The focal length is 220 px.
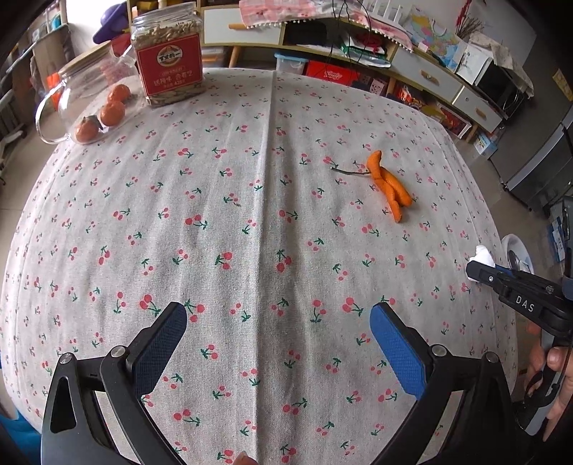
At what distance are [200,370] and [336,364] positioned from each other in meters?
0.10

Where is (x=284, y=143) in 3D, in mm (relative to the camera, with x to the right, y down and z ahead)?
(5, -105, 219)

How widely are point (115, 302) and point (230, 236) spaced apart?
10.9 cm

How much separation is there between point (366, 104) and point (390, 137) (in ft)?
0.28

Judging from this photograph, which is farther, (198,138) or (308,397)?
(198,138)

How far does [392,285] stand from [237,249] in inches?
5.27

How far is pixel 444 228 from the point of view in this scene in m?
0.21

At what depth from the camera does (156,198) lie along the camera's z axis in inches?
6.78

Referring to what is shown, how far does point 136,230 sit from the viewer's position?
0.516 feet

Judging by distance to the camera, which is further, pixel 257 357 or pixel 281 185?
pixel 281 185

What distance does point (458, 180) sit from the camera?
0.26 m

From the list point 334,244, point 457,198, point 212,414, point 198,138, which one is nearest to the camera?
point 212,414

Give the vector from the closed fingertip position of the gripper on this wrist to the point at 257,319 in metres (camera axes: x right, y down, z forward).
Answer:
(-0.015, 0.019, 0.012)

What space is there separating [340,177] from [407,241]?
0.09m

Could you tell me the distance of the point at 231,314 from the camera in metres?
0.14

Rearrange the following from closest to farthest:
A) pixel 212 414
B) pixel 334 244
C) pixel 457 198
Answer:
1. pixel 212 414
2. pixel 334 244
3. pixel 457 198

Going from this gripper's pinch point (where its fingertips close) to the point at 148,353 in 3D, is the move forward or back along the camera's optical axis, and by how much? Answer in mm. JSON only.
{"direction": "back", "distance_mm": 67}

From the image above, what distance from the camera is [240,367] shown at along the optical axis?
0.13 m

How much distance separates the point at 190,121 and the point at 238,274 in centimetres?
19.5

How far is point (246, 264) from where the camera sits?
15.8cm

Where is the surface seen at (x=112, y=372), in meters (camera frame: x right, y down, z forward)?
(-0.056, 0.044, 0.048)

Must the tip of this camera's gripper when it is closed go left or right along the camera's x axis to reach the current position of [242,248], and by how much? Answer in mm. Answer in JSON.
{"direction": "left", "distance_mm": 28}

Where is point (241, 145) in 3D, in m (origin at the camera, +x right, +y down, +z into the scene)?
(-0.039, -0.098, 0.208)

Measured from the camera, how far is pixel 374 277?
17.1cm

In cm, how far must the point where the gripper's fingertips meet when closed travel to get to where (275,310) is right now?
2.2

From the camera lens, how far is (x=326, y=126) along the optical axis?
24.7 cm

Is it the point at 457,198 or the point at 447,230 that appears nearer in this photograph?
the point at 447,230
